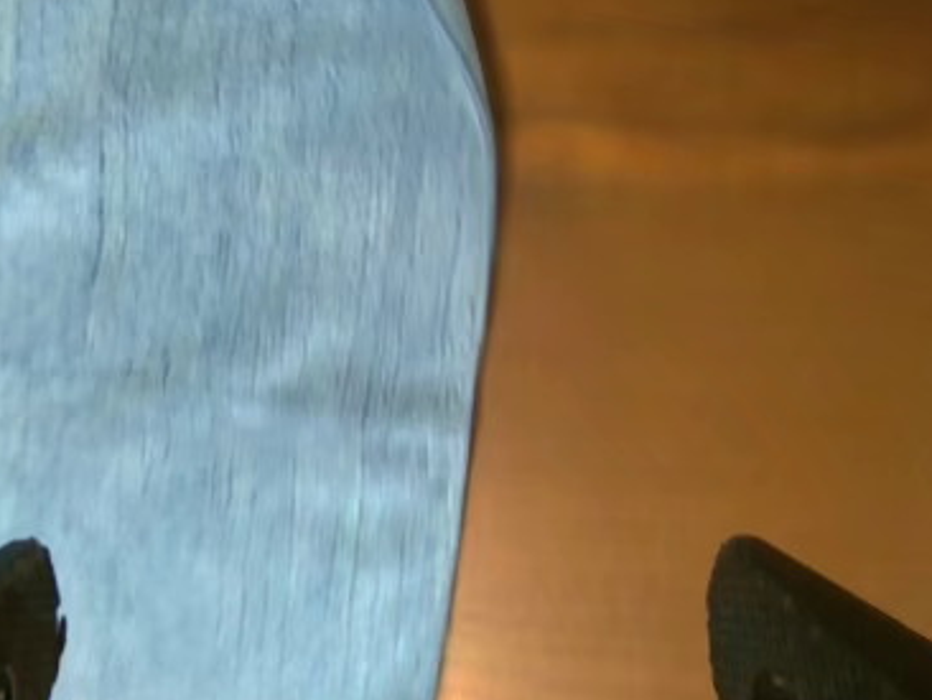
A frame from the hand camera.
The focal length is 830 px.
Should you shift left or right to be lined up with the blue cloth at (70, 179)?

Left

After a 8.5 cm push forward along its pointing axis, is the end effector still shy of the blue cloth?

Yes

